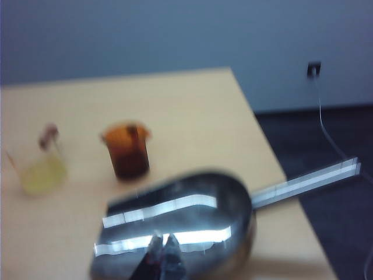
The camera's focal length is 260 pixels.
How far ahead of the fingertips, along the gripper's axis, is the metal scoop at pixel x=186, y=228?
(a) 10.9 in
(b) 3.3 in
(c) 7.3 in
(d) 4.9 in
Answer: d
